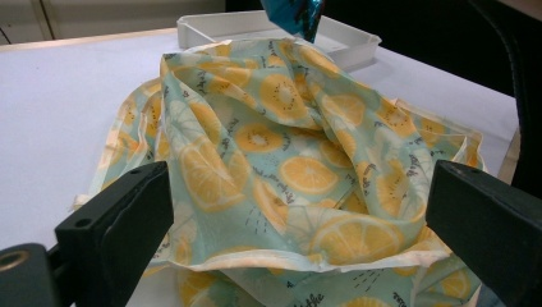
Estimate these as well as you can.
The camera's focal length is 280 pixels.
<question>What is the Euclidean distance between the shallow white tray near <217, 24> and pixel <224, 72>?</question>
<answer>Around 11 in, point to point.</answer>
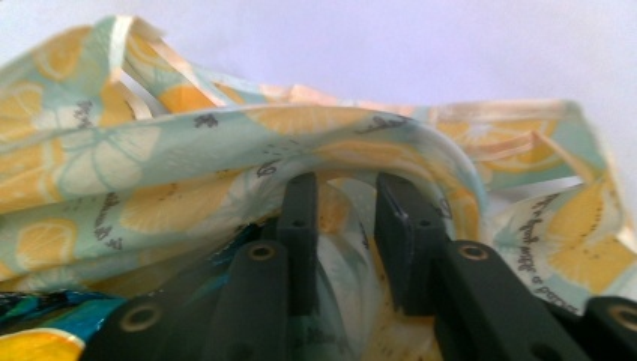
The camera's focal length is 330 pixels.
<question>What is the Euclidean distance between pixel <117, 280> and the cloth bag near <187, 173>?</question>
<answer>Around 2 in, point to point.</answer>
